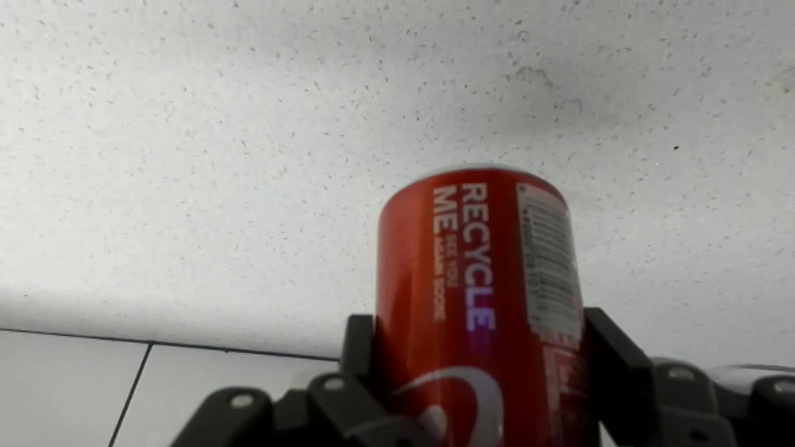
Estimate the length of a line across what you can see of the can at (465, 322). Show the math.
Physical size ~ 5.2 cm
Opposite edges: (375, 331), (582, 312)
Size in pixels = sqrt((582 - 375)**2 + (331 - 312)**2) = 208 px
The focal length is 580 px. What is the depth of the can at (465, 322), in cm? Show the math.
Depth = focal length * physical size / size in pixels = 580 * 5.2 / 208 = 14.5 cm
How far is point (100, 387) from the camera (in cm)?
59.4
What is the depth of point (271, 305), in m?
0.535
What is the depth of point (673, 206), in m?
0.380
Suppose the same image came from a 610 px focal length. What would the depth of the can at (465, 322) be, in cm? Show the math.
Depth = focal length * physical size / size in pixels = 610 * 5.2 / 208 = 15.2 cm
